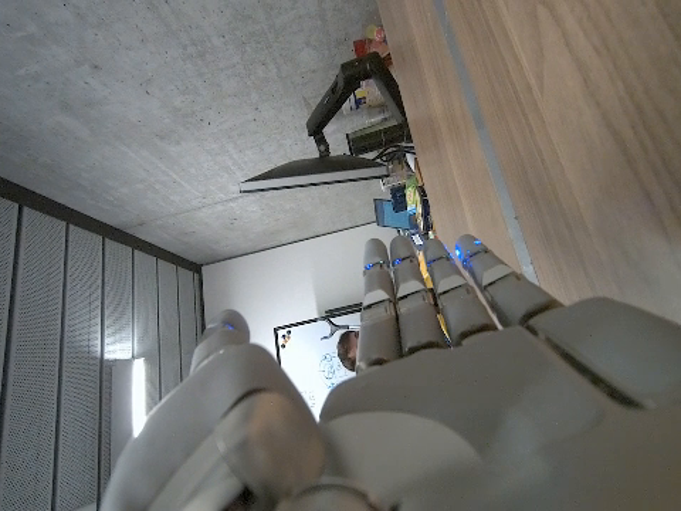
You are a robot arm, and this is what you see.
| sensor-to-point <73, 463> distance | 1.4 m |
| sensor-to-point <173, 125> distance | 1.3 m |
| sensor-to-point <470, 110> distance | 0.3 m |
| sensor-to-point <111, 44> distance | 1.0 m |
